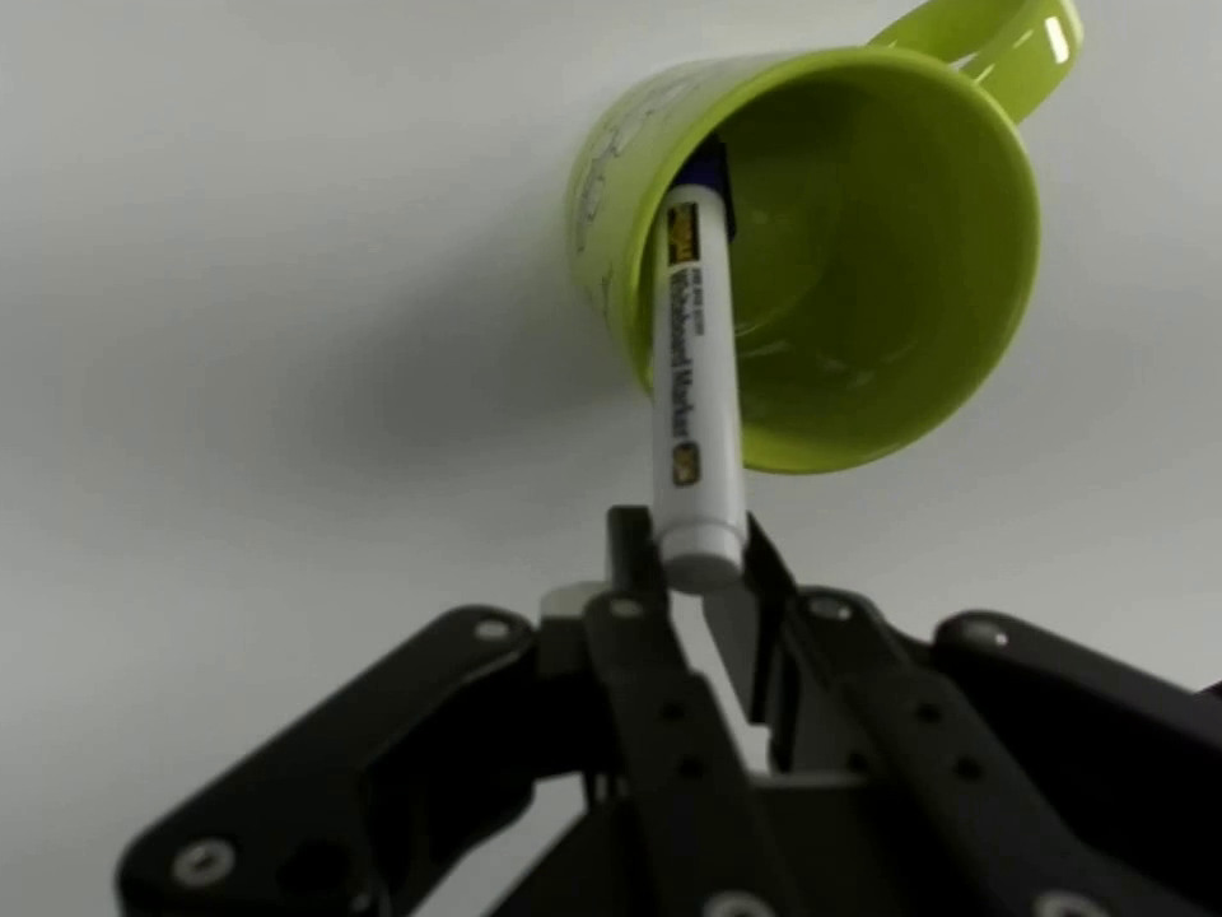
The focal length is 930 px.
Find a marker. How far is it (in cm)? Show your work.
Pixel: (699, 504)
Edges: (653, 370), (735, 366)
Apparent size = √((735 − 653)² + (370 − 366)²) = 82 px
True size ≈ 1.4 cm
Depth = focal length × true size ÷ apparent size = 930 × 1.4 ÷ 82 = 15.9 cm
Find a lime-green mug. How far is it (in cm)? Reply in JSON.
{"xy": [875, 154], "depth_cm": 22.2}
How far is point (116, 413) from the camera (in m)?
0.279
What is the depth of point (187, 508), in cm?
29.3
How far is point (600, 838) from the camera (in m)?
0.089
